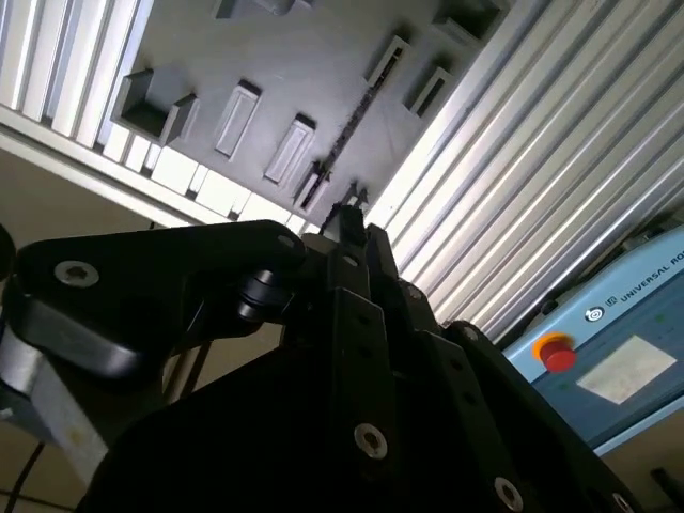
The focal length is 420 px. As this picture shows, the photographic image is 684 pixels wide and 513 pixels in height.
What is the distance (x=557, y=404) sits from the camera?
0.451 m

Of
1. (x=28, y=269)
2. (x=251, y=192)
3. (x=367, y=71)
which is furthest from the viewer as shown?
(x=251, y=192)

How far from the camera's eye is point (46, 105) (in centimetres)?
32.3

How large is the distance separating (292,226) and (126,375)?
31.2cm

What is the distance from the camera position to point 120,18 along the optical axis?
0.294 metres

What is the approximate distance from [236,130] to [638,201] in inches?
13.70

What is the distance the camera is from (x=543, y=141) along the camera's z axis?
341 millimetres

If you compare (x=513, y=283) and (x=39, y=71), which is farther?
(x=513, y=283)

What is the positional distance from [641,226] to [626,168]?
6.4 cm

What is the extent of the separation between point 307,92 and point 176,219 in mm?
161

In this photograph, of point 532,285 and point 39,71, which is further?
point 532,285

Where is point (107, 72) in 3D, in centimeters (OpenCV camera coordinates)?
(-17.4, -13.7, 31.1)

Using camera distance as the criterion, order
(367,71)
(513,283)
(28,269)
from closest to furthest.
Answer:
(28,269)
(367,71)
(513,283)

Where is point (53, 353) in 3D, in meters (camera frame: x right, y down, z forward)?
(-0.047, 0.016, 0.068)

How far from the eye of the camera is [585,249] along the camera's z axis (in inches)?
15.49

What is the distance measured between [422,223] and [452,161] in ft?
0.196

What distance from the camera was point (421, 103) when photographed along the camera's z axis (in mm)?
299

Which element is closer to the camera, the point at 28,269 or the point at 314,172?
the point at 28,269

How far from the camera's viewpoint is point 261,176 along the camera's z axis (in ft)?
1.128

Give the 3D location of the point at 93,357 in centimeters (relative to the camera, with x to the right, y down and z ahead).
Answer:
(-3.9, 1.6, 6.7)

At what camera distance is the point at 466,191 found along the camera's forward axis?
1.190 feet

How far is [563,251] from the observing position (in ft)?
1.293

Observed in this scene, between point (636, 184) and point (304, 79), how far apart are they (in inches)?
11.57
